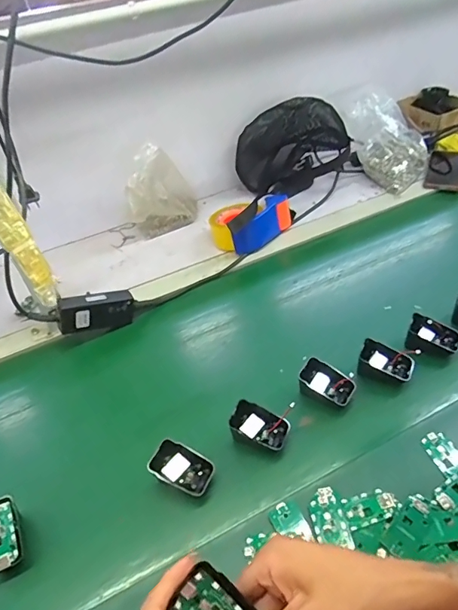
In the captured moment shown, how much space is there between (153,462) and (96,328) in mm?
270

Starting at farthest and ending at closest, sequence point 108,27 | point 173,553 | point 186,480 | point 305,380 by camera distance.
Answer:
point 108,27 > point 305,380 > point 186,480 > point 173,553

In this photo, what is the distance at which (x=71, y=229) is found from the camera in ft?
3.030

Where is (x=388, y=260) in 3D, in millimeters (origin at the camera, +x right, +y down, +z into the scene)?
(282, -78, 769)

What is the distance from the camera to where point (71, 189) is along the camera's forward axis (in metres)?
0.901

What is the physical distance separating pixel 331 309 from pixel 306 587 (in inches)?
21.30

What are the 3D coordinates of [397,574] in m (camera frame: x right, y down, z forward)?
(0.110, 0.177, 0.284)

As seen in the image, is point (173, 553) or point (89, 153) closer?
point (173, 553)

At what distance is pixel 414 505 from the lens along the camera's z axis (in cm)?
44.6

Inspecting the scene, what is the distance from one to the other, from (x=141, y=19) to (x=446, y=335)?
0.711m

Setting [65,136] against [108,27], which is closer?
[108,27]

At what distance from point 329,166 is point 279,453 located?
0.715 meters

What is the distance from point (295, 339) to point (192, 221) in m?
0.331

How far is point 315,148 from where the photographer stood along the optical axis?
3.317ft

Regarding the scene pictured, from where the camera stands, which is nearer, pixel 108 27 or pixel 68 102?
pixel 108 27

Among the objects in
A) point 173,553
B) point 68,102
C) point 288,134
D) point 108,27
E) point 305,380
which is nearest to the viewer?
point 173,553

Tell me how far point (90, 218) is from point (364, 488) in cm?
75.3

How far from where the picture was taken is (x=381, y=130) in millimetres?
962

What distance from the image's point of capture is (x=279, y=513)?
461 millimetres

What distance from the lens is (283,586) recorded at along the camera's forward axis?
0.299 meters

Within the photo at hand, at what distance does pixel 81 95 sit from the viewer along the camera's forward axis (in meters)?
0.836

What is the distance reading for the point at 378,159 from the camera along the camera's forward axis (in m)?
0.956

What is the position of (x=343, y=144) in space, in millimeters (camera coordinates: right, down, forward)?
(251, -352, 953)
